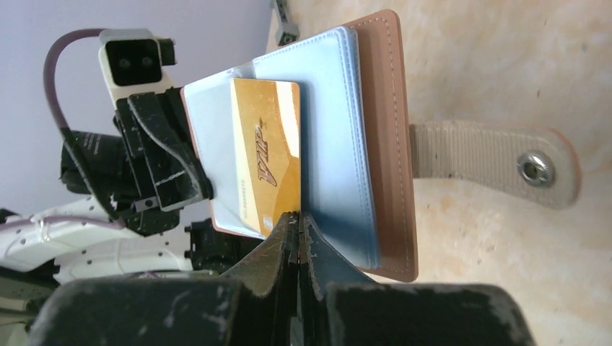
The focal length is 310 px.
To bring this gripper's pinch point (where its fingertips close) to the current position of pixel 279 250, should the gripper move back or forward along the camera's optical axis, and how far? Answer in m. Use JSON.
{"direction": "back", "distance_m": 0.055}

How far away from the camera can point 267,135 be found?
5.87 inches

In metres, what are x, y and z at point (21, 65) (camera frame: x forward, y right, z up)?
(0.597, -0.551, 0.213)

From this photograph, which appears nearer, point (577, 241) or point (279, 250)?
point (279, 250)

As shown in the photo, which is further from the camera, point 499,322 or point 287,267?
point 287,267

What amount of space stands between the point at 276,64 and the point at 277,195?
61 millimetres

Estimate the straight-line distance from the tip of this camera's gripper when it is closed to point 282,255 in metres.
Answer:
0.058

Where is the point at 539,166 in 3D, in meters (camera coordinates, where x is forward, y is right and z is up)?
(0.085, 0.064, 0.002)

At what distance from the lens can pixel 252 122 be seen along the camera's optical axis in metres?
0.155

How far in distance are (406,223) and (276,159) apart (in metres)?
0.066

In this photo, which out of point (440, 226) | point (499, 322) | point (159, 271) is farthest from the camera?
point (159, 271)

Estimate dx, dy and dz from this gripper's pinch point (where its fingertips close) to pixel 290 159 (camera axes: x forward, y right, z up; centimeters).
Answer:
(-0.8, -0.3, 2.7)

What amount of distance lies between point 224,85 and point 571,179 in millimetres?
150

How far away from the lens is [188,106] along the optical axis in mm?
197

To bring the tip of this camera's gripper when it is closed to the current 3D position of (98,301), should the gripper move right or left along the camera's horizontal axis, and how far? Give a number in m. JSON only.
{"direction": "left", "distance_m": 0.018}

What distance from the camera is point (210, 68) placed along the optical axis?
0.730m

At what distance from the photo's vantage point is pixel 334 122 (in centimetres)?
12.6

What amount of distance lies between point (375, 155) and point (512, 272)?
0.501ft

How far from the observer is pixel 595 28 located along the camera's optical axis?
17.0 centimetres

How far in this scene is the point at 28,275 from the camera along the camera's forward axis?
1.380 ft

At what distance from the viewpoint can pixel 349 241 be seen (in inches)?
5.29

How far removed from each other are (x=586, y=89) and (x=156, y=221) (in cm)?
39.3

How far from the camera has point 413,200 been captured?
0.117 meters

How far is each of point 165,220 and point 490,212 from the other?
0.332m

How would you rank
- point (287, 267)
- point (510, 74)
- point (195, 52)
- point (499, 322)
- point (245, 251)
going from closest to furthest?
point (499, 322) < point (287, 267) < point (510, 74) < point (245, 251) < point (195, 52)

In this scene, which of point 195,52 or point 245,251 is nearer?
point 245,251

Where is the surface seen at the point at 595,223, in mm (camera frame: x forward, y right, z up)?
(165, 155, -26)
